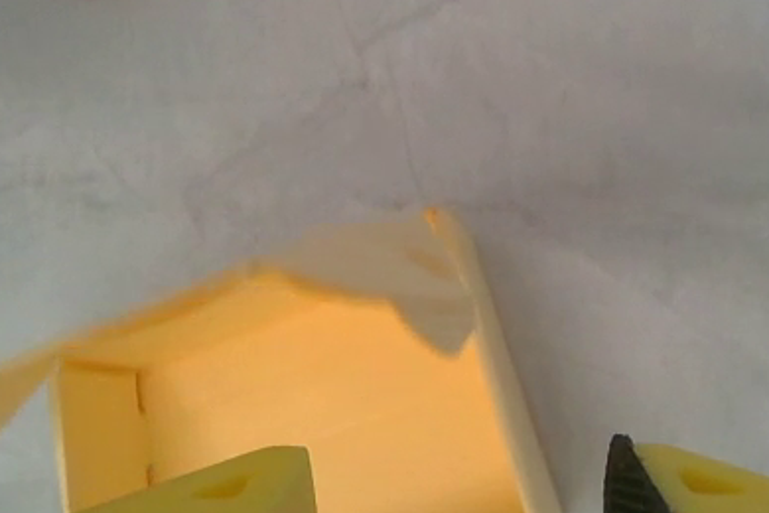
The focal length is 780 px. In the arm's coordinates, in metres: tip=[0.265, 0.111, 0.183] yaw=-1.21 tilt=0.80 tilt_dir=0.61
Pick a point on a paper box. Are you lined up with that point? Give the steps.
Paper box: pixel (351, 348)
Going straight down, the gripper lands at: (595, 458)
Gap right in the picture: about -0.086 m
Gap up in the picture: about 0.039 m
Picture right, in the arm's axes = (cos(yaw), sin(yaw)) = (cos(-1.21), sin(-1.21)) = (0.353, -0.936)
Picture up, in the arm's axes = (-sin(yaw), cos(yaw)) = (0.936, 0.353)
Move = gap right * picture right + gap up * picture up = -0.086 * (0.353, -0.936) + 0.039 * (0.936, 0.353) = (0.006, 0.094) m
New position = tip + move = (0.265, 0.111) + (0.006, 0.094) = (0.271, 0.205) m
Distance to move = sqrt(0.006^2 + 0.094^2) = 0.094 m
Lined up (within 0.02 m)? 0.094 >= 0.02, so no
